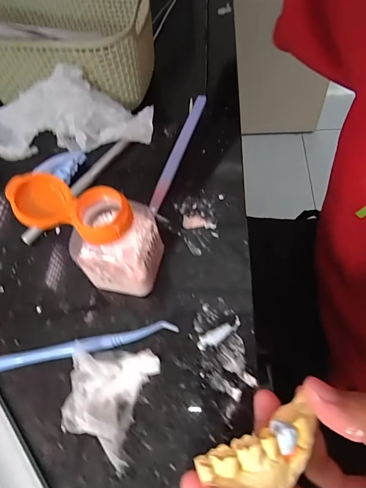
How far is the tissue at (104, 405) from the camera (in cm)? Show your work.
Opposite edges: (156, 355), (115, 472)
Physical size ~ 6.6 cm
Size in pixels = sqrt((156 - 115)**2 + (472 - 355)**2) = 124 px
Focal length ~ 350 px
Depth = focal length * physical size / size in pixels = 350 * 6.6 / 124 = 18.6 cm
